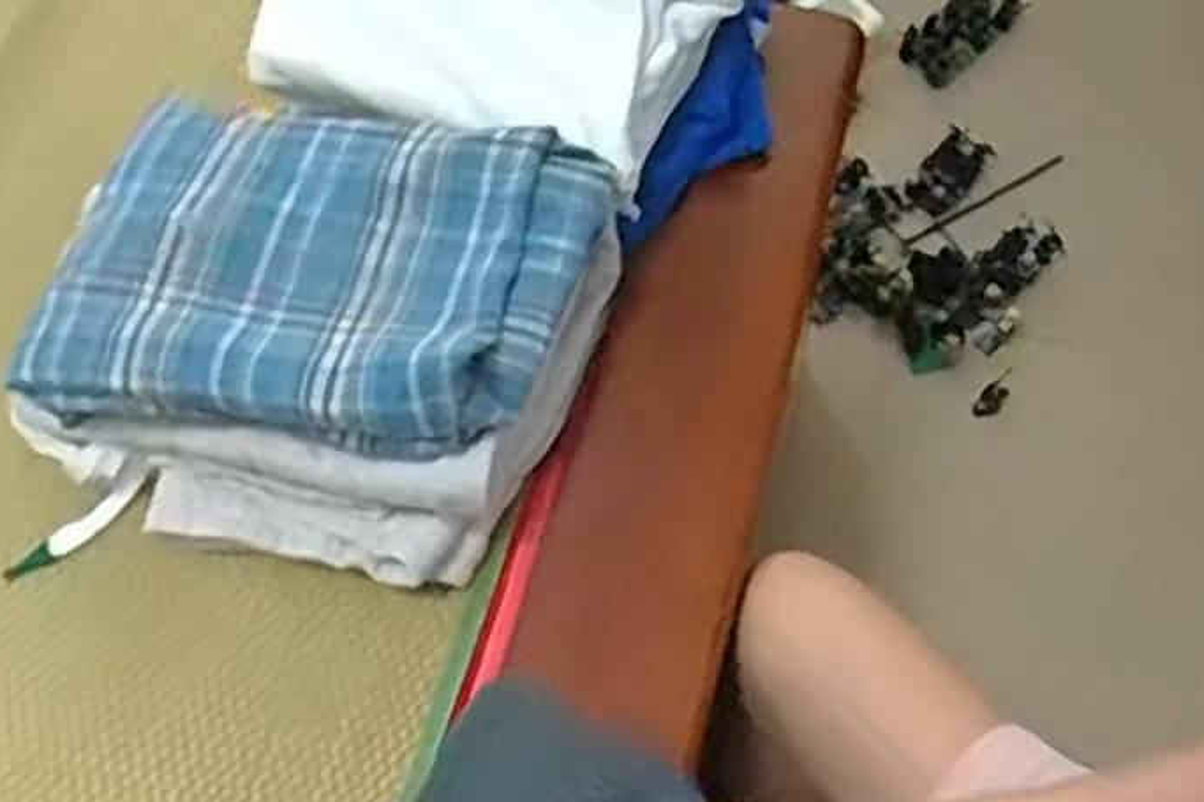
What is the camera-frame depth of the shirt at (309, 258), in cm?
66.1
